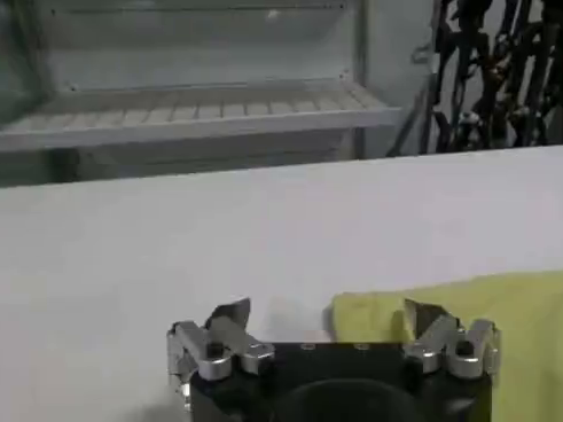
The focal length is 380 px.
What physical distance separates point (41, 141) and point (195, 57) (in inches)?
17.37

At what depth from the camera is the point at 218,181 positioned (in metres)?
0.41

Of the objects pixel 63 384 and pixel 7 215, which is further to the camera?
pixel 7 215

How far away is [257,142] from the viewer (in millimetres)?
1221

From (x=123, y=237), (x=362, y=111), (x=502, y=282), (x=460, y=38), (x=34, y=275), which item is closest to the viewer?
(x=502, y=282)

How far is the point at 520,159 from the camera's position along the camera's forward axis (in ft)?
1.43

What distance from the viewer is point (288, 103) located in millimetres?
960

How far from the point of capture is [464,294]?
0.24 metres

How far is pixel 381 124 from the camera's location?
0.86 metres

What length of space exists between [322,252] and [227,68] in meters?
0.91

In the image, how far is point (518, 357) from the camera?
0.19 m

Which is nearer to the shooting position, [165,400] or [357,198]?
[165,400]

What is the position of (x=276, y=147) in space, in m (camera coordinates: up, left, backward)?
(0.208, 0.013, -1.246)

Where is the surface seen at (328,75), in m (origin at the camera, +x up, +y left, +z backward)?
(0.400, -0.139, -1.112)

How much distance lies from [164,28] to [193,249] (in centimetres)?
89.5

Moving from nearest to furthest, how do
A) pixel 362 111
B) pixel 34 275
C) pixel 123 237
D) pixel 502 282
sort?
pixel 502 282 → pixel 34 275 → pixel 123 237 → pixel 362 111

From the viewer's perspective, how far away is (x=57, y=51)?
3.259ft

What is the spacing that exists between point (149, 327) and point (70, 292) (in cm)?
7.2

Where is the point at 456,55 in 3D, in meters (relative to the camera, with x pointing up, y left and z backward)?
(0.422, -0.476, -1.000)

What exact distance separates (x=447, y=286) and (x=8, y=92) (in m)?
1.07

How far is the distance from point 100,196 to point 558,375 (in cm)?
39.6

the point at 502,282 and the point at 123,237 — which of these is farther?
the point at 123,237

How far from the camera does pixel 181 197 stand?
38.1 cm
